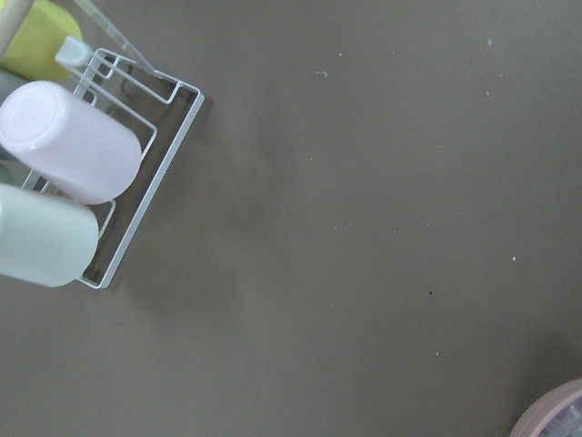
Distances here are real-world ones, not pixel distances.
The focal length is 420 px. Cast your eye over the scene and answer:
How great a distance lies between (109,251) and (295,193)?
19.8cm

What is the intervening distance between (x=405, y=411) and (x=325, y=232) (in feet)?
0.573

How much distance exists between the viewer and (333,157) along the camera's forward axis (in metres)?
0.418

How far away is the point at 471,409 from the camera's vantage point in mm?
369

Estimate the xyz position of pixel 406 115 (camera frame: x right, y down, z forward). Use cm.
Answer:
(11.3, -10.4, 41.6)

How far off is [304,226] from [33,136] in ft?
0.767

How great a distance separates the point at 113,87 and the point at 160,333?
26.6cm

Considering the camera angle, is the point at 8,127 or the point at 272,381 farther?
the point at 272,381

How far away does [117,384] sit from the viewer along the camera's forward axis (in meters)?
0.409

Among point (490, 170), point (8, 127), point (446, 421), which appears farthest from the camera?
point (490, 170)

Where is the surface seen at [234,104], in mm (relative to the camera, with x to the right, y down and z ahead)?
(-59, -121, 439)

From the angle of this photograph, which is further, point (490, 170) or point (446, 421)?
point (490, 170)

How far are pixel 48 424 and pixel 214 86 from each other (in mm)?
376

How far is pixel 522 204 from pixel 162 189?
34.9 cm

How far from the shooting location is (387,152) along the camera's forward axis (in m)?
0.412

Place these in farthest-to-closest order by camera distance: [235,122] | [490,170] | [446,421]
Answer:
[235,122] > [490,170] > [446,421]

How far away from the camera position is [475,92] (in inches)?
16.19

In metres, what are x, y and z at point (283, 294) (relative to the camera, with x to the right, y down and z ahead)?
(-0.008, 0.070, 0.403)

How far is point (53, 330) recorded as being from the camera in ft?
1.395

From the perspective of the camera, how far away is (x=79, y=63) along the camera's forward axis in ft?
0.947

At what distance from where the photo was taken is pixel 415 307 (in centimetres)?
38.7

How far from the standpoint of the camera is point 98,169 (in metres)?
0.320

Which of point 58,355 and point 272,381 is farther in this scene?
point 58,355
